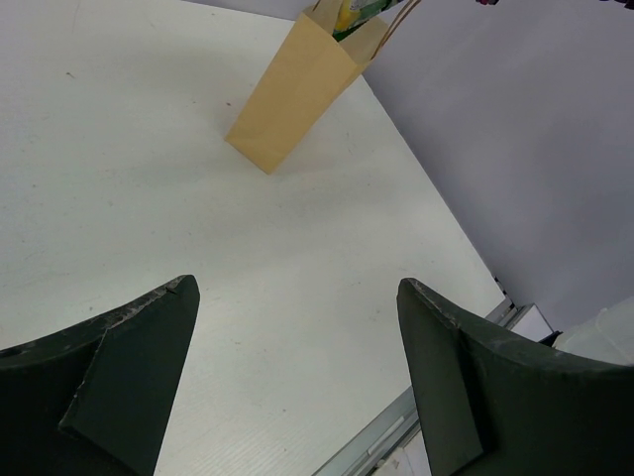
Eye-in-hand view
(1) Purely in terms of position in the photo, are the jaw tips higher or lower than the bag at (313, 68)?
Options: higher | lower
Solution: lower
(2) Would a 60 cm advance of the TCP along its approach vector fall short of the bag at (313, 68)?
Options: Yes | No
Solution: No
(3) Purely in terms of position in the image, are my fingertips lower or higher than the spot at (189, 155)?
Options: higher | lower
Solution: lower
